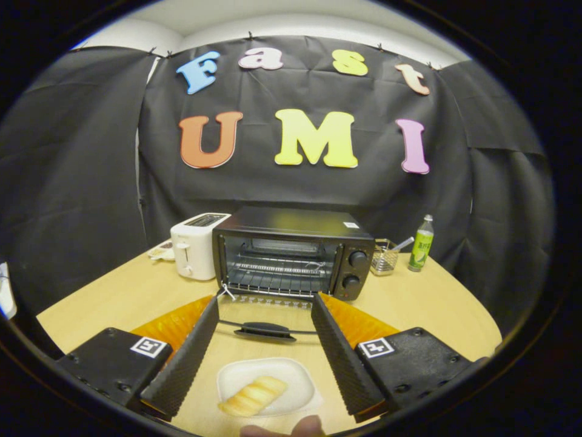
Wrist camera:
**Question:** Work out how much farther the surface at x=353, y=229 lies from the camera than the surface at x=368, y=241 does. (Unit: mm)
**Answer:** 55

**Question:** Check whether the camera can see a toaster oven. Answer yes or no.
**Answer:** Yes.

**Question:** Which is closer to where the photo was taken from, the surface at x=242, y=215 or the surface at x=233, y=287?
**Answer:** surface at x=233, y=287

